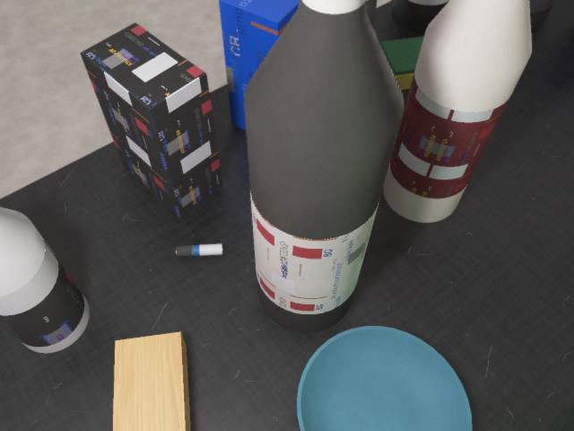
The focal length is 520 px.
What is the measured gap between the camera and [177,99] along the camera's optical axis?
1.356 feet

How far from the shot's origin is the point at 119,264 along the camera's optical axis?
48.9 cm

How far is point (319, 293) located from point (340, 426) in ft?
0.36

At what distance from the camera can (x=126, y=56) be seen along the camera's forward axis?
0.43 metres

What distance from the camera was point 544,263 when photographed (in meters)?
0.50

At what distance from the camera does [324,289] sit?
0.39 metres

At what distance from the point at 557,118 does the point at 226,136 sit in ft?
1.24

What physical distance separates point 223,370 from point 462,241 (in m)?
0.26

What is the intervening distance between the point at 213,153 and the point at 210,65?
1154 millimetres

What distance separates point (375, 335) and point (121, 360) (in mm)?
207

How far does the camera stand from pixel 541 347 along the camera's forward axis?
451 mm

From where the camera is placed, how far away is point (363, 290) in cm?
47.8

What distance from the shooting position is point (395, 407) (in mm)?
416

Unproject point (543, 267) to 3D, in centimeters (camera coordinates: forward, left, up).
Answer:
(49.6, -23.8, -4.8)

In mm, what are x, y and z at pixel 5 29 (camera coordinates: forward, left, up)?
(1665, 936, 620)

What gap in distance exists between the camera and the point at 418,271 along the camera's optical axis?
1.609ft

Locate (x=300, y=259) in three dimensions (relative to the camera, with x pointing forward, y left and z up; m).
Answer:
(0.349, -0.009, -0.030)

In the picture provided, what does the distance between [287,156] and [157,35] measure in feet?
5.07
